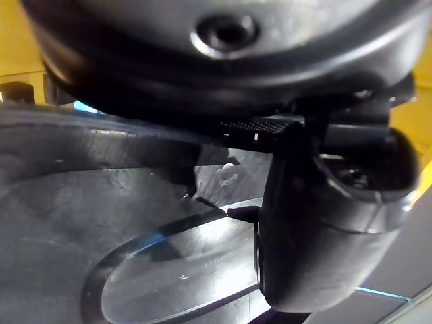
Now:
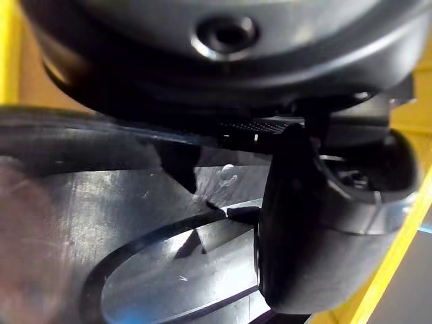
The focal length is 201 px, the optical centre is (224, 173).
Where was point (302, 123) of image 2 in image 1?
on the gripper
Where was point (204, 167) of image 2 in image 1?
moved
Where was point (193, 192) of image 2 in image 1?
moved
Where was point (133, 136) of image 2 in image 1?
moved
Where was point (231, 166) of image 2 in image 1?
moved
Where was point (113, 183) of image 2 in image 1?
moved
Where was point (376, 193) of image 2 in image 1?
on the gripper
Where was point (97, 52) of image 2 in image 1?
on the gripper
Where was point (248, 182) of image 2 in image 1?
moved
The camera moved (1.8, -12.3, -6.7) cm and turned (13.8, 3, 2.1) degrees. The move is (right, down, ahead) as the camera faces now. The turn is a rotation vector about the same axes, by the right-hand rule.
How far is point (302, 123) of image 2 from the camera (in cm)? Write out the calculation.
Same point in image 1: it moves with the camera, so can't triangulate
Depth by eye ≈ 6.2 cm
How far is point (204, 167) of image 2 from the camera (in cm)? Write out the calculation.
Same point in image 1: it moved, so can't triangulate
Depth by eye ≈ 9.3 cm
